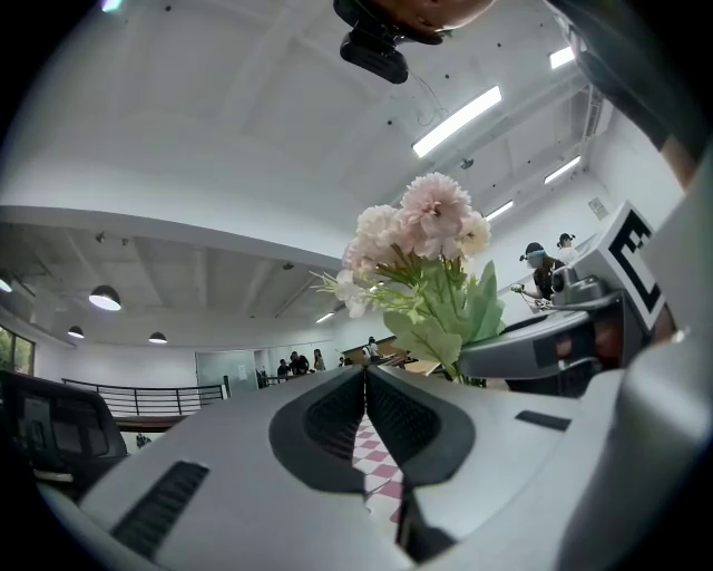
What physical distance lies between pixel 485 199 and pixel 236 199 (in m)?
4.660

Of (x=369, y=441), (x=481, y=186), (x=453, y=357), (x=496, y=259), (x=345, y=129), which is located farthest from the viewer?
(x=496, y=259)

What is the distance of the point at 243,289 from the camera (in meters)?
3.749

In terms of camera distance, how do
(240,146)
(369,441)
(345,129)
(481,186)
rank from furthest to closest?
(481,186) > (345,129) > (240,146) > (369,441)

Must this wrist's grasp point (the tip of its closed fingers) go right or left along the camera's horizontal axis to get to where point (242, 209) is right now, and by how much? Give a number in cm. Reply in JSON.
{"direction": "left", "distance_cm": 99.1}

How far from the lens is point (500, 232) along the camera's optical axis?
358.3 centimetres

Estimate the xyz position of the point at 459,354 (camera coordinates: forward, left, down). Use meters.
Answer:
(0.112, -0.076, 0.053)

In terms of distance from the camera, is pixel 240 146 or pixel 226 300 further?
pixel 226 300

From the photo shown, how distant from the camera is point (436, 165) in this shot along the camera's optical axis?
7.449 feet

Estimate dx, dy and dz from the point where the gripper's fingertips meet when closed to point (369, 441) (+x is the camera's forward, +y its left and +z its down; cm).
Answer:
(50.1, -3.9, 66.8)

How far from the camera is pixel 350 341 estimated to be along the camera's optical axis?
574.1 centimetres

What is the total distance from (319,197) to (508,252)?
4.644 metres

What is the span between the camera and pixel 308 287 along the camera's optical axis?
14.654ft

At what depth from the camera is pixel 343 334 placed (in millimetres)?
5903

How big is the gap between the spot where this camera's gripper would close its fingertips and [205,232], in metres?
1.442

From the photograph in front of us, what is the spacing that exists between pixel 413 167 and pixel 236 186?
8.326ft

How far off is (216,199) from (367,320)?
5.131 meters

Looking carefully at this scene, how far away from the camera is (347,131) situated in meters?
1.688

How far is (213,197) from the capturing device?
1.015 meters

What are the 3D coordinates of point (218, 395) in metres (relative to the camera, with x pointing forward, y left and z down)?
(3.406, 3.939, 3.116)

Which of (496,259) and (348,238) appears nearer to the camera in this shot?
(348,238)

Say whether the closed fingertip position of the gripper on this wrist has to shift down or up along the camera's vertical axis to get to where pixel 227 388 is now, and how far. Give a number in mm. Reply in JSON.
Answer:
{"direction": "down", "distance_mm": 2930}

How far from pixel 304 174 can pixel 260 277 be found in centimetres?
253.1

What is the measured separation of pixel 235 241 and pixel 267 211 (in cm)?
44.0

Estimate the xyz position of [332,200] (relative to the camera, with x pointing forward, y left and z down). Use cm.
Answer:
(221.3, 37.3, -119.3)

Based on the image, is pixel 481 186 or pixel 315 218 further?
pixel 481 186

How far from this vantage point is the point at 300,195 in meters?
1.773
